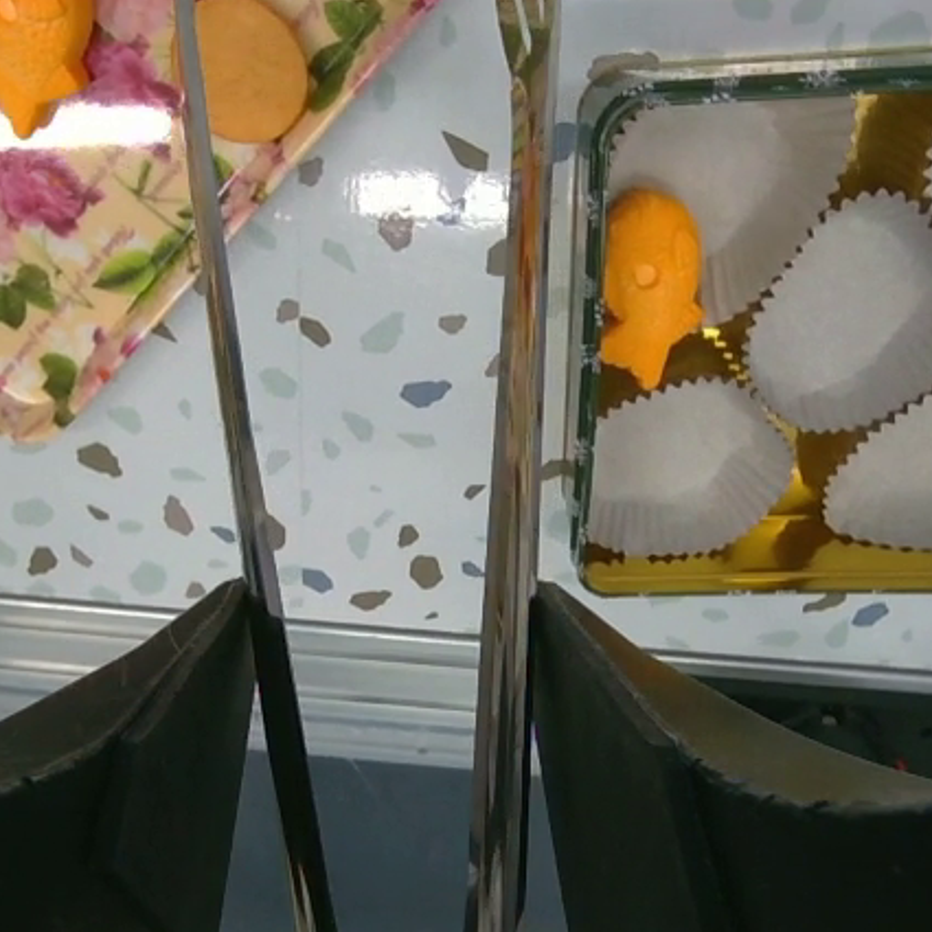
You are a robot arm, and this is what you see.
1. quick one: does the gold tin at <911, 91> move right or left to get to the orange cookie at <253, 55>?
left
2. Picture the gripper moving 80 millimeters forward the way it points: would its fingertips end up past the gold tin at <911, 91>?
no
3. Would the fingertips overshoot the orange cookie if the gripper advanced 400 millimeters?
yes
